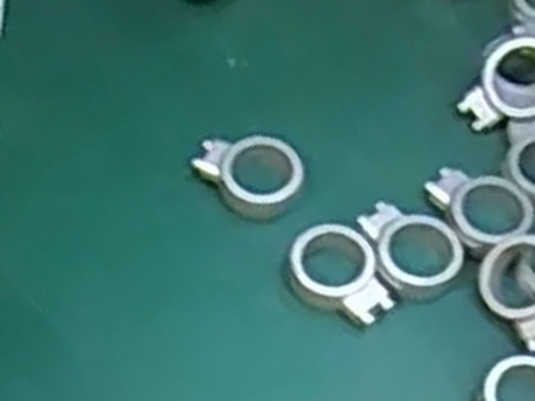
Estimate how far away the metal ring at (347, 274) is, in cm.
34.6
